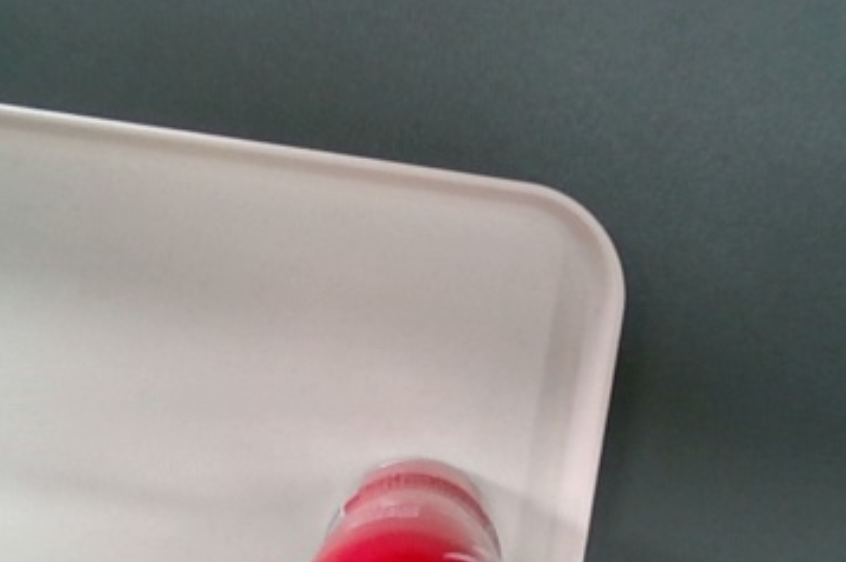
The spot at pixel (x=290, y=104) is 0.0 in above the table.
